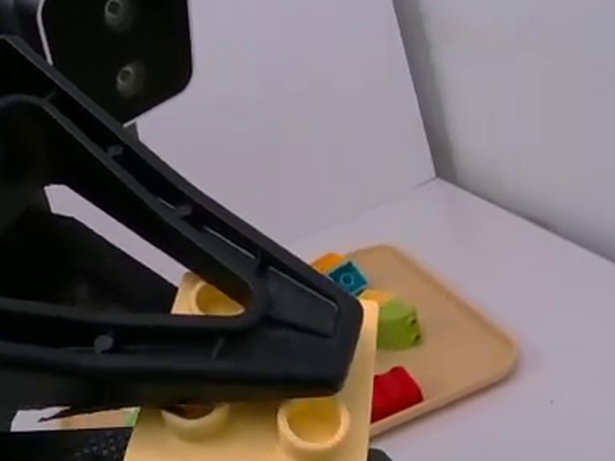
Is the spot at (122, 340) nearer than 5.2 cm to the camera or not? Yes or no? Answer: No.
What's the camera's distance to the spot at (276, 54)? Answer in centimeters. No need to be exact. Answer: 73 cm.
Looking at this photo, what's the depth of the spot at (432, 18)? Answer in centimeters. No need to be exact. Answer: 77 cm.
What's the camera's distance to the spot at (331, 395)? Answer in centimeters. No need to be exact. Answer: 9 cm.
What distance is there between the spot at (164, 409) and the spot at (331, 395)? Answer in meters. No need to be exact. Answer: 0.02 m.
